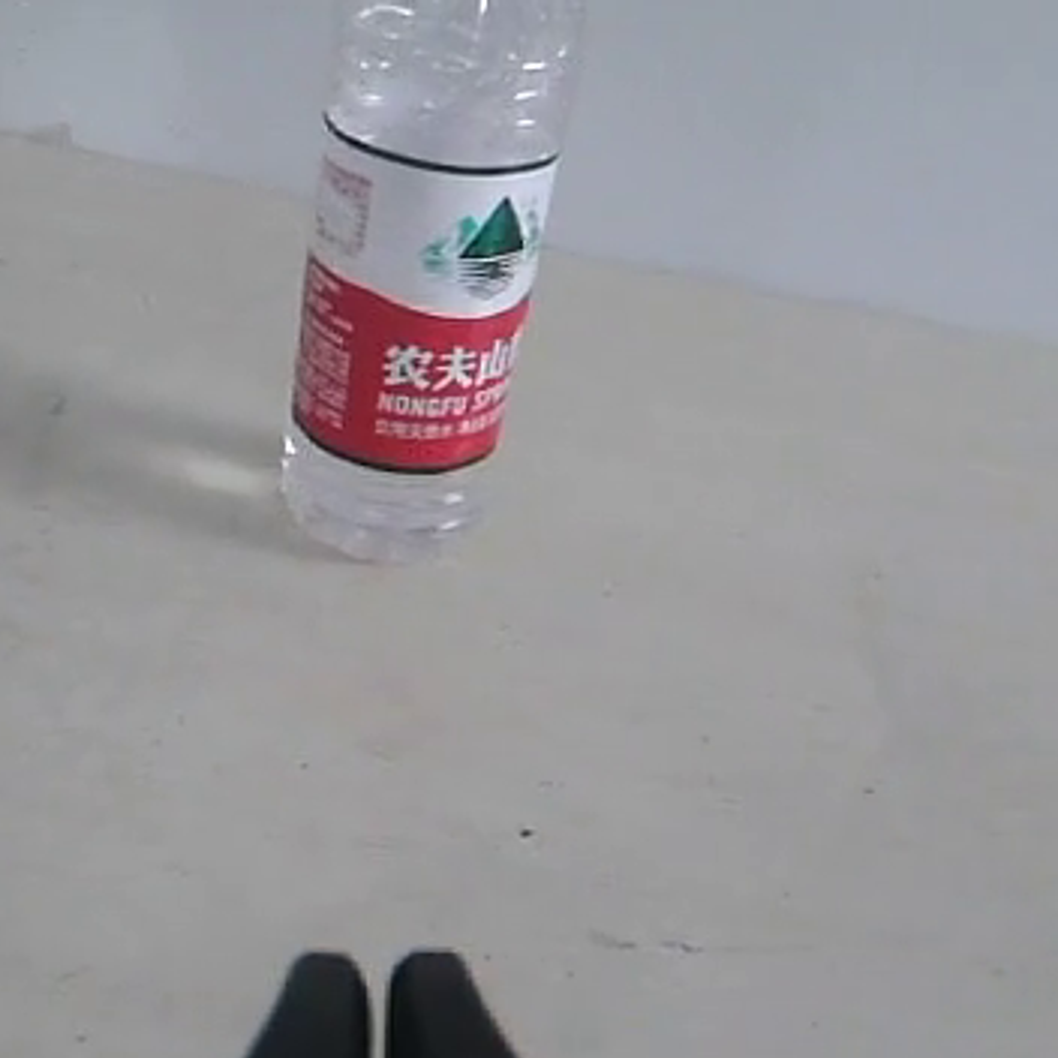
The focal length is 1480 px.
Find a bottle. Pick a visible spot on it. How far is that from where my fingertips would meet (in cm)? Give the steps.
Where the fingertips would meet: pixel (396, 1053), depth ≈ 12.0 cm
Bottle: pixel (446, 118), depth ≈ 37.1 cm
Forward = object depth − fingertip depth = 37.1 − 12.0 = 25.1 cm
Right of the fingertips ≈ 1.1 cm
Down from the fingertips ≈ -16.7 cm
Total distance = √(forward² + right² + down²) = √(25.1² + 1.1² + (-16.7)²) = 30.2 cm
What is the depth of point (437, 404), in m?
0.41
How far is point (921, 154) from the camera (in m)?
0.61
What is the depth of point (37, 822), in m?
0.35
